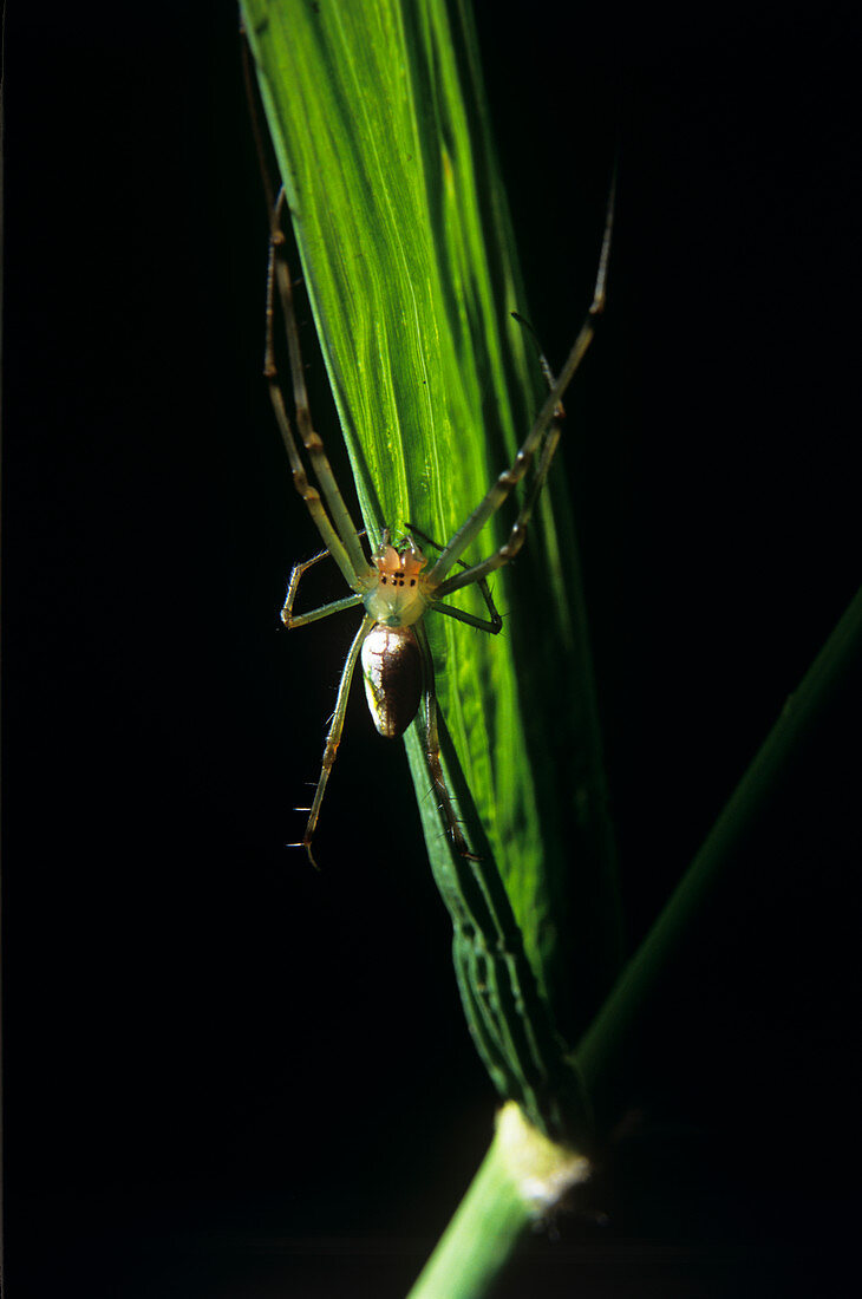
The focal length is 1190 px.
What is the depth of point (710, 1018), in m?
0.060
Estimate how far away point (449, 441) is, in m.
0.041
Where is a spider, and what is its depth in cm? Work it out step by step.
Position in the image: (400, 559)
Endpoints: (312, 860), (613, 190)
Size in pixels = sqrt((613 - 312)^2 + (860 - 190)^2) = 735 px
Actual size: about 2.9 cm
Distance from the camera = focal length * actual size / size in pixels = 1190 * 2.9 / 735 = 4.7 cm
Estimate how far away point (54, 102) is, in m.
0.054
